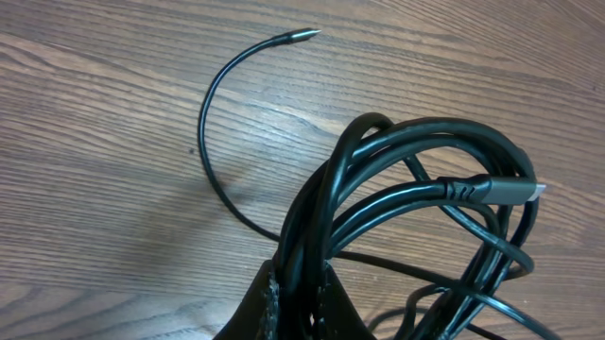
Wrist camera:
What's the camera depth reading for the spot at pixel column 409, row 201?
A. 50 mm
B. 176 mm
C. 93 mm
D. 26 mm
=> C.
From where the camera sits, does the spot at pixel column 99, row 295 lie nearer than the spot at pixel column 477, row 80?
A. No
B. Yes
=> B.
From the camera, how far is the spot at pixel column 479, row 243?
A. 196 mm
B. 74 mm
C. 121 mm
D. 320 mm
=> D.
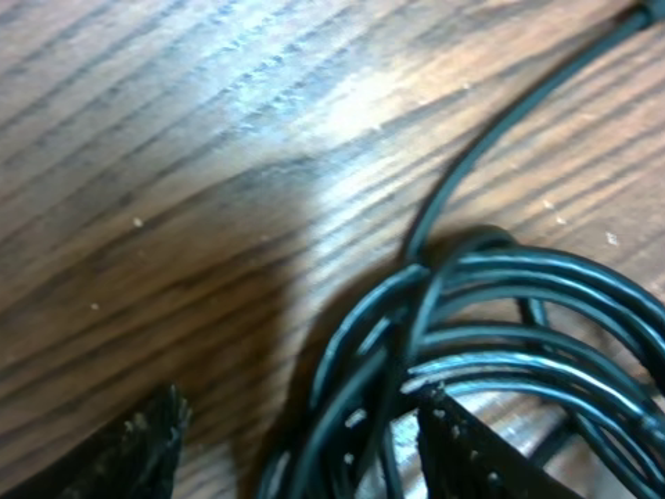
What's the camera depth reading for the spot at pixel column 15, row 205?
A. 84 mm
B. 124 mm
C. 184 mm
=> A.
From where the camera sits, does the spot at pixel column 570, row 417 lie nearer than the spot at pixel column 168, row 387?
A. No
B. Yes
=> A.
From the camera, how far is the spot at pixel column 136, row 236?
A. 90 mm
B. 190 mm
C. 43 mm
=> A.
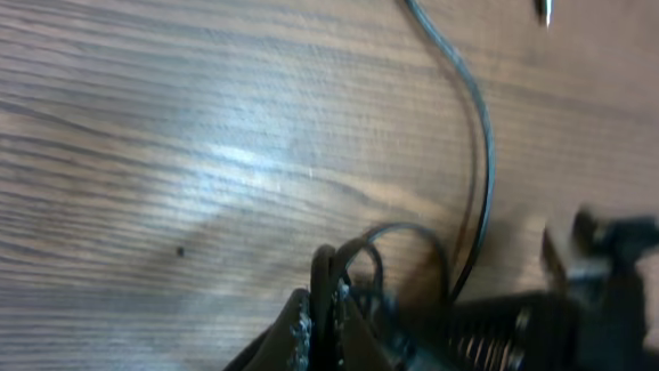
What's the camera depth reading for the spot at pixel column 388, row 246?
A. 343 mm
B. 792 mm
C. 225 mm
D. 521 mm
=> C.
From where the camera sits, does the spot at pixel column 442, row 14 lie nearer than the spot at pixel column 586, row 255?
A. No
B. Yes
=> A.
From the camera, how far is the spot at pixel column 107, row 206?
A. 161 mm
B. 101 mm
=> A.
